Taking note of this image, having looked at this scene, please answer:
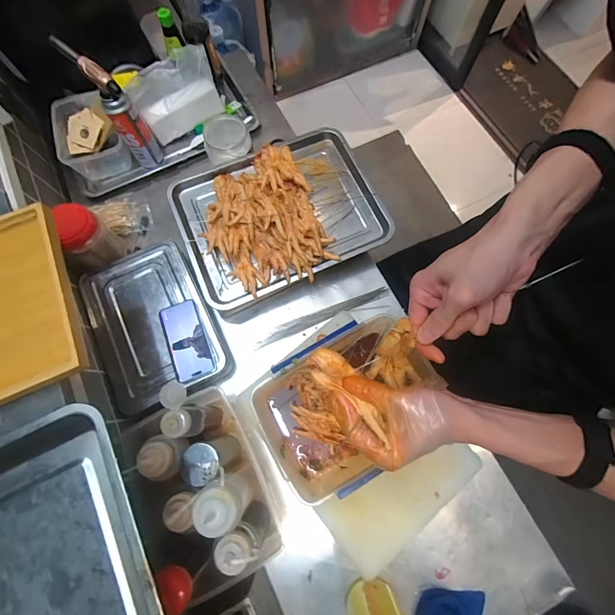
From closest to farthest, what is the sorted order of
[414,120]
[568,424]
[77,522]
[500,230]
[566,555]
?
[500,230] < [568,424] < [77,522] < [566,555] < [414,120]

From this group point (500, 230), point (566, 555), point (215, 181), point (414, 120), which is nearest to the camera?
point (500, 230)

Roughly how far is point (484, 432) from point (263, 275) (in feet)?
1.583

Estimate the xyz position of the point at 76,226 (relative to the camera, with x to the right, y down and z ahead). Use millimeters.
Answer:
(-430, -150, 602)

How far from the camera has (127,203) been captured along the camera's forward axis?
0.777m

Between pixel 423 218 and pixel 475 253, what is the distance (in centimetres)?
139.4

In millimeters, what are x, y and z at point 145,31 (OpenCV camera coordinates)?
(-445, -756, 887)

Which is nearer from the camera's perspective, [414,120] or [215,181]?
[215,181]

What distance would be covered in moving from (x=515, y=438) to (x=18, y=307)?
2.065 feet

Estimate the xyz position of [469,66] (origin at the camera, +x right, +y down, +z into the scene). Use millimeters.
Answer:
(979, -1455, 1957)

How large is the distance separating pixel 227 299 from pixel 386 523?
0.518 m

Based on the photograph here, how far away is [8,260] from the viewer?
45.4cm

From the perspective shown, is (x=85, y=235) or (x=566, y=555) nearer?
(x=85, y=235)

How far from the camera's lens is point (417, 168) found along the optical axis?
168.5 centimetres

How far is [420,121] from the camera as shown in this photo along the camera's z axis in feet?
5.690

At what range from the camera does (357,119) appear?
1775 millimetres

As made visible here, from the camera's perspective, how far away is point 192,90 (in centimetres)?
78.1

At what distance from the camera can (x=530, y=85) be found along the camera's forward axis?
185.1 cm

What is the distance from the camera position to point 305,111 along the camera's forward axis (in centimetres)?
176.2

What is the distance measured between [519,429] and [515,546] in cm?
42.9

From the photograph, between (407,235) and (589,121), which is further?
(407,235)

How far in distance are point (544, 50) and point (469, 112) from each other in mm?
709

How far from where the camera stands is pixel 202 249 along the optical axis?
717 millimetres
